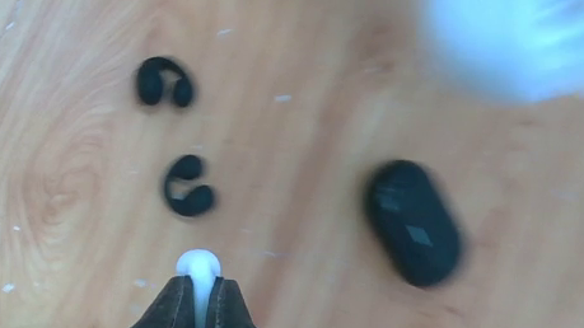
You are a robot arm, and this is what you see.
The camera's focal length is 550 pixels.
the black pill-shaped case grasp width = 0.037 meters
